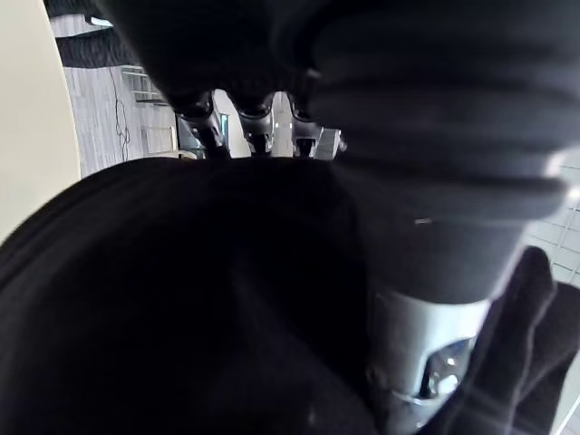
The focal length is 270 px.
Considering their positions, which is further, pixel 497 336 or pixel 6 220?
pixel 6 220

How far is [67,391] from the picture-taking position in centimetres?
8.0

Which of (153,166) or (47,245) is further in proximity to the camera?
(153,166)

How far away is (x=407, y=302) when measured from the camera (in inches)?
2.93

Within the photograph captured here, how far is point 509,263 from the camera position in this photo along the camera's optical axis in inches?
2.64

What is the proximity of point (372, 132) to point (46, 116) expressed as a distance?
0.461m

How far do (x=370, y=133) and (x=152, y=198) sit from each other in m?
0.105

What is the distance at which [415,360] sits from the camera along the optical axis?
0.256ft

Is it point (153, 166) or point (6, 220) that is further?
point (6, 220)

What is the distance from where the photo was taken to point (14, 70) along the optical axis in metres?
0.307

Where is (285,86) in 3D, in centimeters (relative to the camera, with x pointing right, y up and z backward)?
(-0.3, 3.7, -7.3)

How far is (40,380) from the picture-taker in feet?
0.265

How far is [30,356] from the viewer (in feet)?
0.278

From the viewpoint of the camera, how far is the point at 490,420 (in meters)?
0.082

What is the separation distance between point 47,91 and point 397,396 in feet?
1.580

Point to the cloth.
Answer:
(181, 299)

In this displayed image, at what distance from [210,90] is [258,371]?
0.093m

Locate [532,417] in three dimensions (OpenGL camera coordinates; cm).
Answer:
(11.2, -9.1, -12.8)
